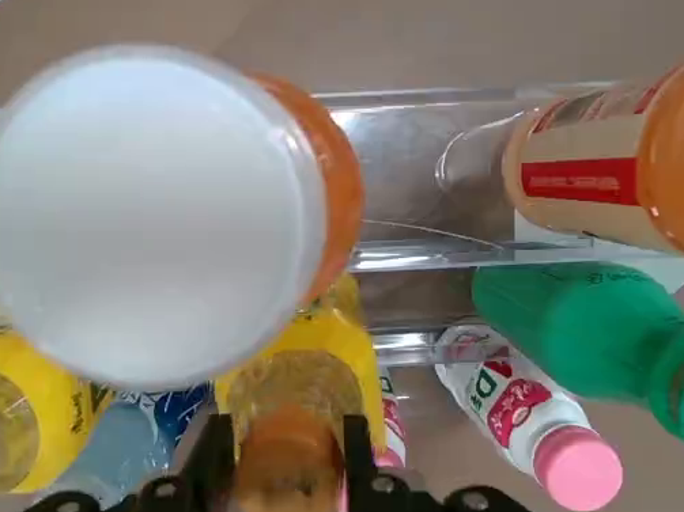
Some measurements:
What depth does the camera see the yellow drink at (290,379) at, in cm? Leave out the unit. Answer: 16.6
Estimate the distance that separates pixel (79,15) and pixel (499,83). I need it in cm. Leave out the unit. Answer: 34.1
